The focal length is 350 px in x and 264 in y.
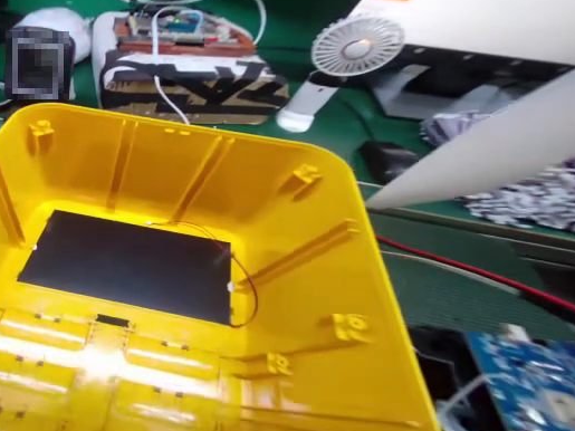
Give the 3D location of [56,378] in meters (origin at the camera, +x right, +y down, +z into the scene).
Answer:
(-0.162, 0.169, 0.245)

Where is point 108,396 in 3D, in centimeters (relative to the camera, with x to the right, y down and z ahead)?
(-12.5, 18.2, 26.0)

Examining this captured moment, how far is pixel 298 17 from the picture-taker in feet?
4.070

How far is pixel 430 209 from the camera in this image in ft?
1.849

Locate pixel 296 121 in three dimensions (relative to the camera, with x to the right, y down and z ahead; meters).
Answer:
(0.016, -0.182, 0.570)

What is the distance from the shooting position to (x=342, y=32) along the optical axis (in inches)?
17.49

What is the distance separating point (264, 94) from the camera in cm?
48.3

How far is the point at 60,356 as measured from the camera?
0.831 ft

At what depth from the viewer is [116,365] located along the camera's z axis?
0.272m

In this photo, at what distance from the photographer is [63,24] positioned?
0.409m

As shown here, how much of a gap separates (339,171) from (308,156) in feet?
0.080

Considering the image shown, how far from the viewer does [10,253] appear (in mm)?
274

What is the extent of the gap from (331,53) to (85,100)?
385 mm

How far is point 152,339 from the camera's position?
297mm
